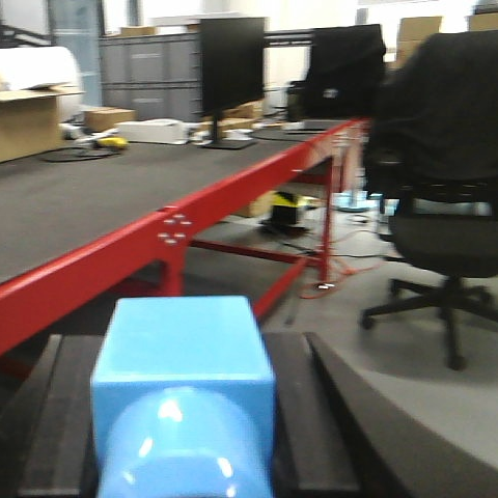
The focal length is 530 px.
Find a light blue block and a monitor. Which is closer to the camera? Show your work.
Light blue block: pixel (186, 354), depth ≈ 9.7 cm
Monitor: pixel (232, 62), depth ≈ 190.0 cm
Compare the depths: 9.7 < 190.0
Closer: light blue block
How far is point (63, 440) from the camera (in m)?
0.087
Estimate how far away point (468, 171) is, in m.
1.989
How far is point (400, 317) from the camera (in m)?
2.159
